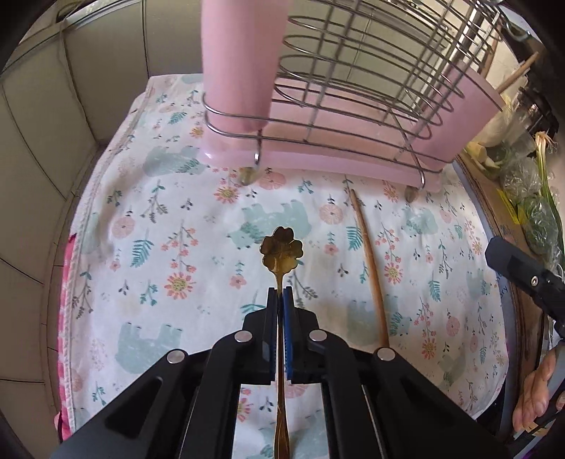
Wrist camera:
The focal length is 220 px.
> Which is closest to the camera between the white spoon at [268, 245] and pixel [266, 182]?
Not in the image
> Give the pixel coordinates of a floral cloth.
[169, 254]
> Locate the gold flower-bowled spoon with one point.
[283, 249]
